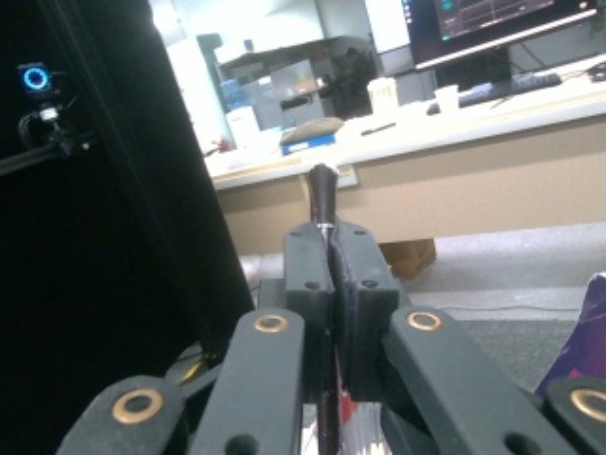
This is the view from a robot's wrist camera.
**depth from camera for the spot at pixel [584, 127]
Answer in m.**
1.203 m

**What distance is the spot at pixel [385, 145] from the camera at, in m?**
1.408 m

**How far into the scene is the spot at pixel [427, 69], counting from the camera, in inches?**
65.3 in

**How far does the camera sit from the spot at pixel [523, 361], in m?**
1.315 m

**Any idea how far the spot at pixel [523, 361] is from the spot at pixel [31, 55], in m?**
1.751 m

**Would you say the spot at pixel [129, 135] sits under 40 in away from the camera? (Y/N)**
N

